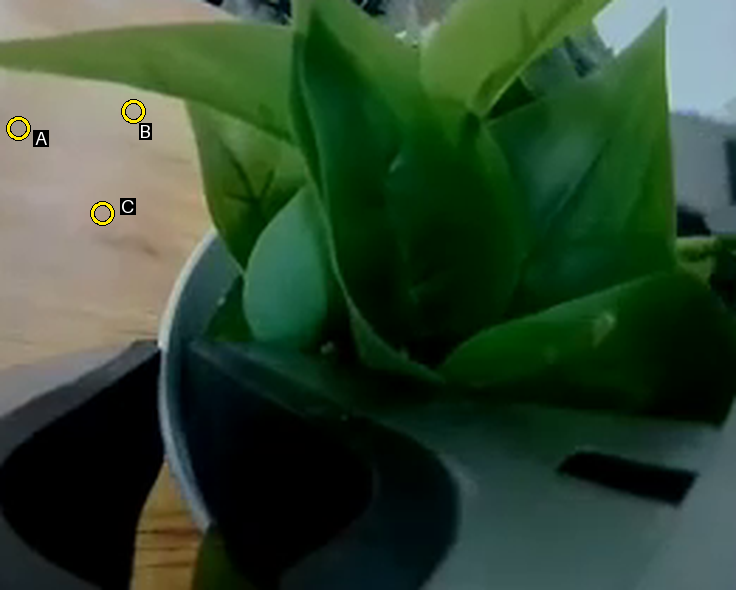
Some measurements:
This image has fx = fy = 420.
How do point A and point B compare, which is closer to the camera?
Out of point A and point B, closest to the camera is point A.
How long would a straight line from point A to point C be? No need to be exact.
The estimated distance from point C to point A is 8 centimeters.
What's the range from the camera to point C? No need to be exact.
Relative to the camera, point C sits at a depth of 20 centimeters.
